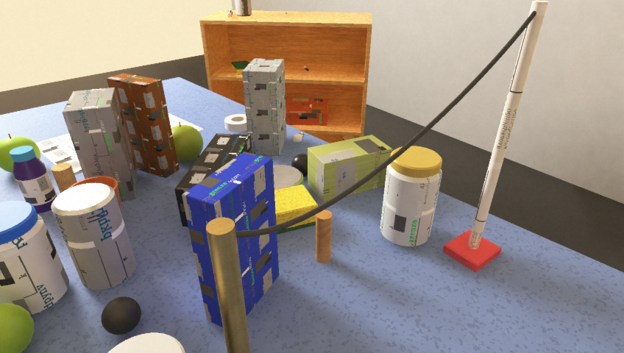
Quick sanity check: the box at column 249, row 210 more than 180 mm out from the camera?
A: Yes
B: No
=> A
What is the depth value of the spot at pixel column 299, row 137?
A: 843 mm
B: 1799 mm
C: 395 mm
D: 185 mm
=> A
Is it the case that the bottle at column 32, row 179 lies farther from the camera than the spot at pixel column 110, row 251?
A: No
B: Yes
=> B
Tell me which of the spot at pixel column 54, row 236 and the spot at pixel column 541, row 304 sits nearer to the lens.
A: the spot at pixel column 541, row 304
B: the spot at pixel column 54, row 236
=> A
